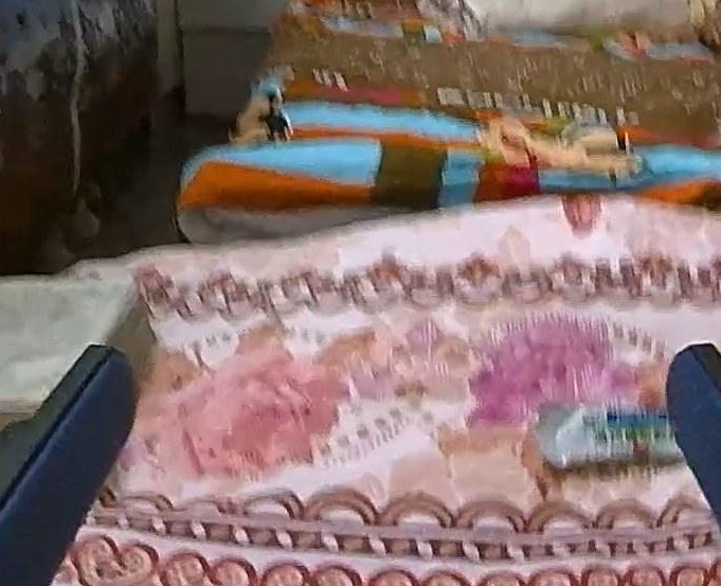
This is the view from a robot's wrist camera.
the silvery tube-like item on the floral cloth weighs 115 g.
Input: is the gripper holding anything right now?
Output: nothing held, jaws are open
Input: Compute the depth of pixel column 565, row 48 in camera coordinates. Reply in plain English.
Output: I'd estimate 68.3in.
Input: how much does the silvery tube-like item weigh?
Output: it weighs 115 g.
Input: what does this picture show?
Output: a gripper's two dark jaws reach over a pink floral cloth with a shiny tube-like item on it, and a colorful striped fabric lies behind.
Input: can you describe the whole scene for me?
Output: a pale pink cloth with big flowers and scalloped borders covers the surface in front, and a silvery tube-like item with blue and green markings lies on it near the right jaw. behind it is a cushioned surface with blue, orange and brown patterned fabric. the left side of the background is dark.
